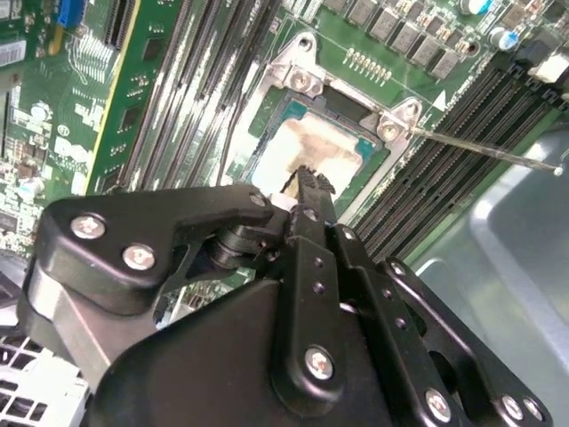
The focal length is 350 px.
Q1. When you look at this picture and think about how far things are from the camera, which would you say is nearer, the point at (460, 231) or the point at (219, 40)? Tell me briefly.
A1. It's the point at (219, 40).

Q2. When you look at this picture and think about how far things are from the camera, which would you say is nearer, the point at (509, 242) or the point at (45, 375)? Tell me briefly.
A2. It's the point at (509, 242).

Q3. When you look at this picture and think about how far things are from the camera, which would you say is nearer, the point at (547, 368) or the point at (506, 264)? Tell me briefly.
A3. It's the point at (547, 368).

Q4. Can you tell how far the point at (378, 28) is from the camera in inches? Tell me briefly.
A4. 5.4 inches from the camera.

